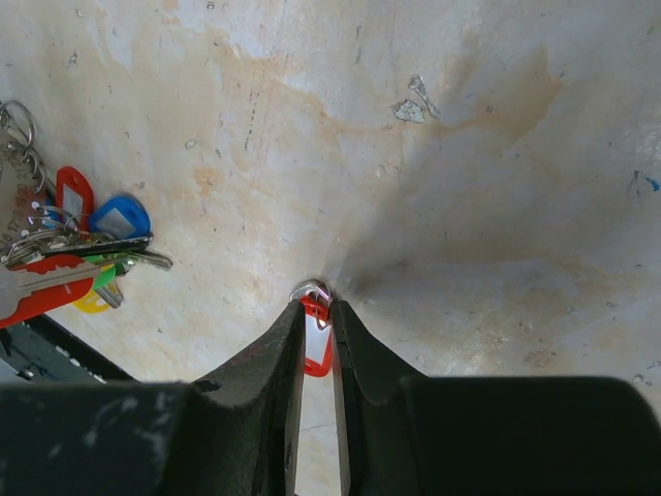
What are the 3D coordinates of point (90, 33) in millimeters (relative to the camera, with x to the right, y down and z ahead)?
(-88, -80, 147)

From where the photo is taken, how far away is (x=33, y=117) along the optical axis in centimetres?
19.1

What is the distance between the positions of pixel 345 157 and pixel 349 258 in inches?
1.47

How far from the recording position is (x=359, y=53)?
0.11m

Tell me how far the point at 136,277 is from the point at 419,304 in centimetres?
16.1

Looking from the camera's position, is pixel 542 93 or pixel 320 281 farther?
pixel 320 281

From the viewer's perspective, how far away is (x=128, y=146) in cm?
17.0

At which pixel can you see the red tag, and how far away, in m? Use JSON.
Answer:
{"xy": [318, 349], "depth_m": 0.177}

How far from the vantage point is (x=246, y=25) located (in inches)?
4.62

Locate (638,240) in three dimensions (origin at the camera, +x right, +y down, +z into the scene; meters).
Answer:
(0.076, -0.003, 0.098)

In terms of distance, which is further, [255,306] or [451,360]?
[255,306]

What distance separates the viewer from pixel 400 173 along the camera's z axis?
119 millimetres

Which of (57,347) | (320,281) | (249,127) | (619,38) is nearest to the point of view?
(619,38)

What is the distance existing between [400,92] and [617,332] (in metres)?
0.09

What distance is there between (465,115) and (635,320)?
0.07 meters

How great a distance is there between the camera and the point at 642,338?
0.11 meters

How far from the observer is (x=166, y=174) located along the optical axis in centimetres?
16.7

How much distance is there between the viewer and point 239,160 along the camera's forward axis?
0.14 m
